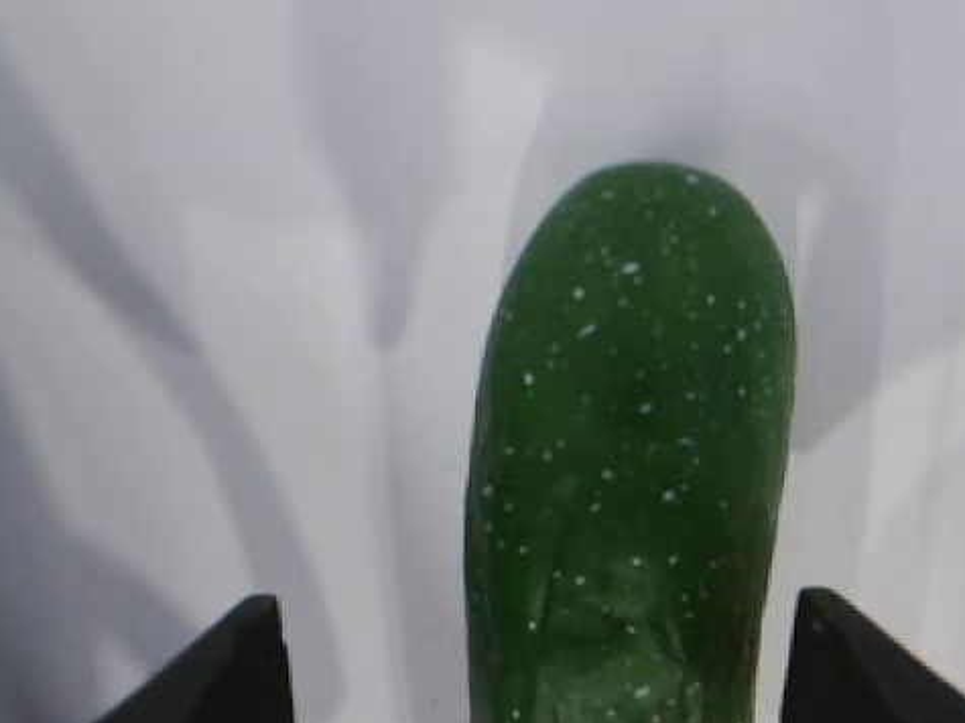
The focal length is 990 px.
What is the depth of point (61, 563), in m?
0.19
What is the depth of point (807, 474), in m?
0.15
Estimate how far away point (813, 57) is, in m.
0.14
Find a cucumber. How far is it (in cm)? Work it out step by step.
Pixel: (638, 384)
Endpoints: (466, 558), (765, 587)
Size in pixels = sqrt((765 - 466)**2 + (587 - 558)**2) = 300 px
Real size ~ 3.8 cm
Distance from the camera = focal length * real size / size in pixels = 990 * 3.8 / 300 = 12.5 cm
